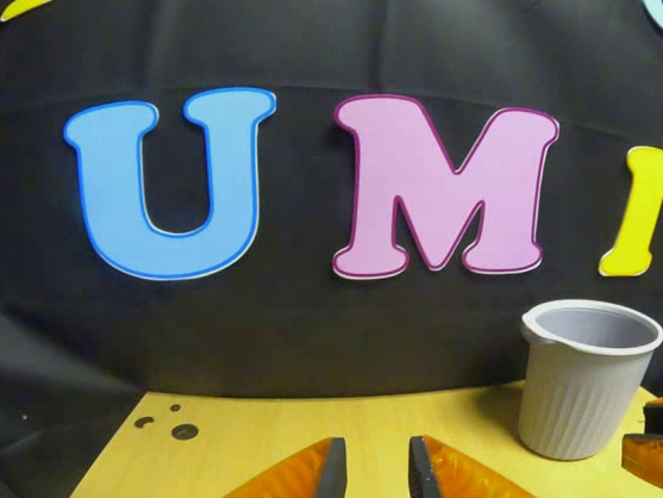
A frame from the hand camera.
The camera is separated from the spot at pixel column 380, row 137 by 46 centimetres.
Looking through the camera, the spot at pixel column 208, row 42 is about 42 centimetres away.
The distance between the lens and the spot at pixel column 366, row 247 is 49 centimetres.
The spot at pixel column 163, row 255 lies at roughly 49 centimetres from the camera.
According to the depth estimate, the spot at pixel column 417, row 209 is 48 centimetres from the camera.
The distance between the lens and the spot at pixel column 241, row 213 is 48 centimetres.
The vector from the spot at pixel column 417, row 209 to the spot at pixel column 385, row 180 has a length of 6 centimetres.
